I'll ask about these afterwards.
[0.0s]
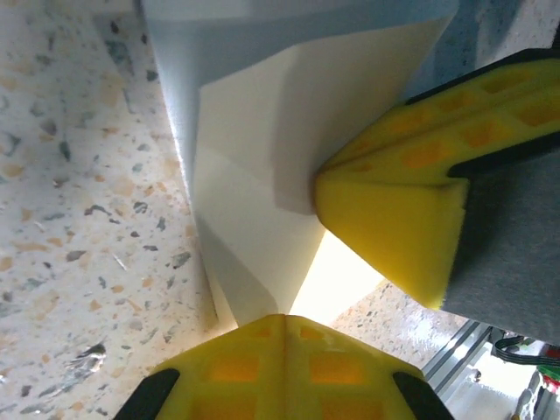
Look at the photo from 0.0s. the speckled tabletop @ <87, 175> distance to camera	5.8 centimetres
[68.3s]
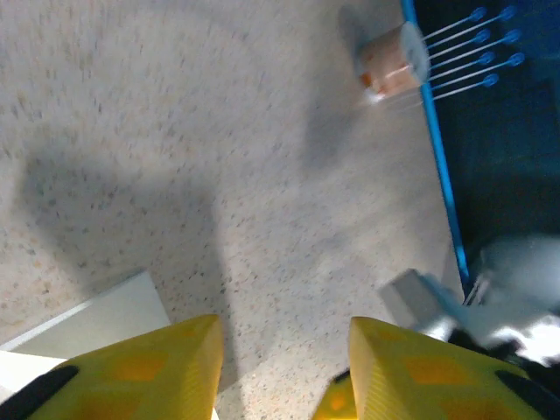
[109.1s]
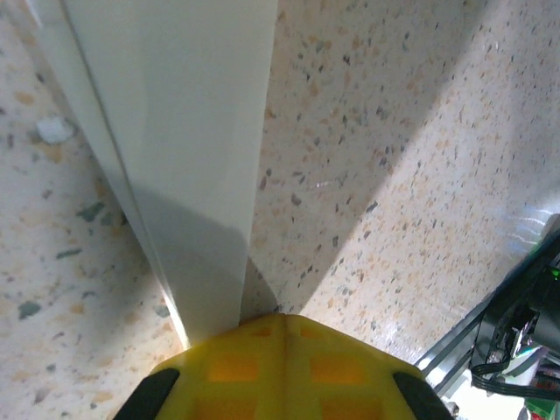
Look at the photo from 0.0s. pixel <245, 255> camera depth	8.6 centimetres
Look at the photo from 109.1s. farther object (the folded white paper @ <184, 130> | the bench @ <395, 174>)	the bench
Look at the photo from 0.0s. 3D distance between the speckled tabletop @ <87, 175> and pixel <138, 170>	0.9 centimetres
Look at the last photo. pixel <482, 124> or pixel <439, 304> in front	pixel <482, 124>
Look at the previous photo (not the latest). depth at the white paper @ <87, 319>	17.7 centimetres
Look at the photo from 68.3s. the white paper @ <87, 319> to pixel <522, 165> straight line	66.1 centimetres
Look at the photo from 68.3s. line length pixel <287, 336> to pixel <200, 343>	21.9 centimetres
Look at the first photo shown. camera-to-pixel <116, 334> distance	7.0 centimetres
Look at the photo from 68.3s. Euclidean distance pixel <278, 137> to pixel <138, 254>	15.8 centimetres
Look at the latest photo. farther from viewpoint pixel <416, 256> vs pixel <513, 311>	pixel <513, 311>
